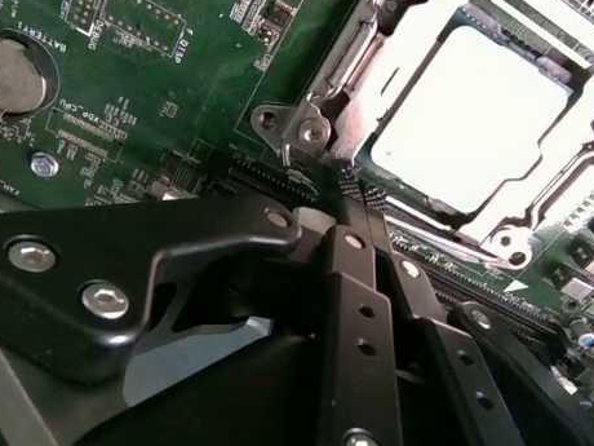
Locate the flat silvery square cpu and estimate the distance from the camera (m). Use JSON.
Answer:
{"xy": [473, 119], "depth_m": 0.137}

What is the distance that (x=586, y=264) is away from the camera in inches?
6.38

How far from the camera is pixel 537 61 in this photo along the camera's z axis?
5.23 inches

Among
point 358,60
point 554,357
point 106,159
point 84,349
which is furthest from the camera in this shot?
point 554,357

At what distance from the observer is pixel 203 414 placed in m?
0.066

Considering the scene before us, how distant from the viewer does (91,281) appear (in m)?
0.074

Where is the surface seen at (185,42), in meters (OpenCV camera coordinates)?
(-0.030, -0.048, 0.138)

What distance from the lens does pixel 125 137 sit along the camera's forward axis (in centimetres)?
15.2

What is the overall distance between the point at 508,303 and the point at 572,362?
0.096 feet

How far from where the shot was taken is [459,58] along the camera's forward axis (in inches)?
5.09

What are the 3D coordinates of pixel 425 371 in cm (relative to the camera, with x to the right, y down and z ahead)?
(2.3, 2.7, 9.1)

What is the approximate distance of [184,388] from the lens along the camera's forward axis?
0.069 metres

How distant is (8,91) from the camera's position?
0.458ft

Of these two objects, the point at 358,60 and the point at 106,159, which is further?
the point at 106,159

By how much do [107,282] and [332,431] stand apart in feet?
0.126

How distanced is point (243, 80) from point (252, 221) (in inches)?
2.09

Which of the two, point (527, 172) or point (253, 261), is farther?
point (527, 172)

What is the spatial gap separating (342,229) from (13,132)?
0.340ft
